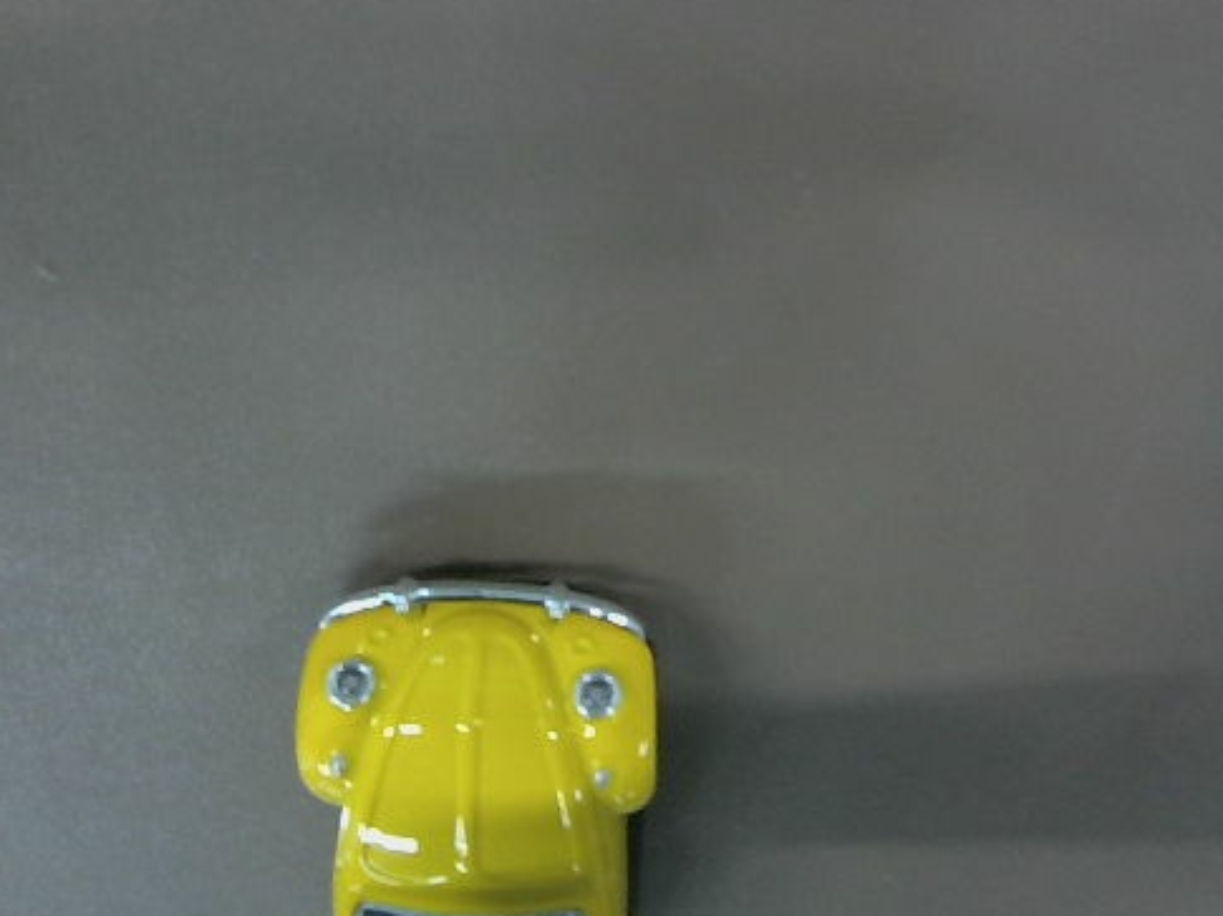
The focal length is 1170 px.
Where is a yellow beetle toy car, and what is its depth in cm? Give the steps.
Pixel: (472, 712)
Edges: (298, 765), (654, 765)
Span in pixels = 654 - 298 = 356 px
Actual span ~ 5.2 cm
Depth = focal length * actual span / span in pixels = 1170 * 5.2 / 356 = 17.1 cm
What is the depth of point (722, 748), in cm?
20.6
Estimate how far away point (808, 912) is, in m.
0.229
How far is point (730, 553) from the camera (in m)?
0.185
